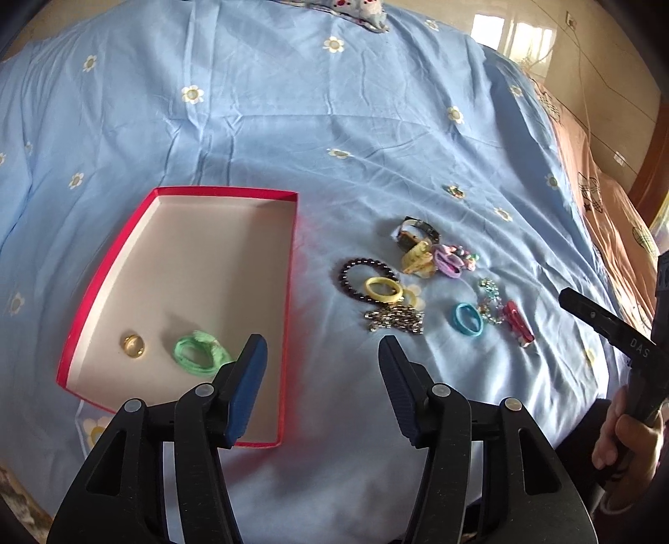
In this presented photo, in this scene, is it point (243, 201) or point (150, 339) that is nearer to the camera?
point (150, 339)

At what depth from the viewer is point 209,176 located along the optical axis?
38.2 cm

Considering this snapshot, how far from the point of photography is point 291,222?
31.5 cm

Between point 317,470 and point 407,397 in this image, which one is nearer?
point 407,397

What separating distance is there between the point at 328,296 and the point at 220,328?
10.8cm

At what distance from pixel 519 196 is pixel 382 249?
0.481 metres

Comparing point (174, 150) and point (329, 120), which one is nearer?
point (174, 150)

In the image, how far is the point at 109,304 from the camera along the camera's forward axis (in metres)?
0.206

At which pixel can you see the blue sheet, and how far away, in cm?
(293, 126), 45.3 cm

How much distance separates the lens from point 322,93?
44.8cm

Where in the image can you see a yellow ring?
(384, 290)

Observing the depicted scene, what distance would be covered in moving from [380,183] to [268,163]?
18.3 centimetres

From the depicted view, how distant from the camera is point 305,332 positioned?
0.728ft

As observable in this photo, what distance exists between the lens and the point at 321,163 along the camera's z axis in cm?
40.4

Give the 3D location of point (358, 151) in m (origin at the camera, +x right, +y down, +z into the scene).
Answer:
(0.068, -0.236, 0.452)

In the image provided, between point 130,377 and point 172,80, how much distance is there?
523 mm

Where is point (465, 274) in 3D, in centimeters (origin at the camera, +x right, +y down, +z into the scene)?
(17.9, 0.0, 28.8)

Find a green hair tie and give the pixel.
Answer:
[201,354]

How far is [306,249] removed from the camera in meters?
0.294

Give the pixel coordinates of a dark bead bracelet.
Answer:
[356,278]

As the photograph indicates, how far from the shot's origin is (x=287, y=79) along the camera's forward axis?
424mm

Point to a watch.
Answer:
[418,232]

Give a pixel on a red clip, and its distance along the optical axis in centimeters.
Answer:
[519,322], 23.4 centimeters
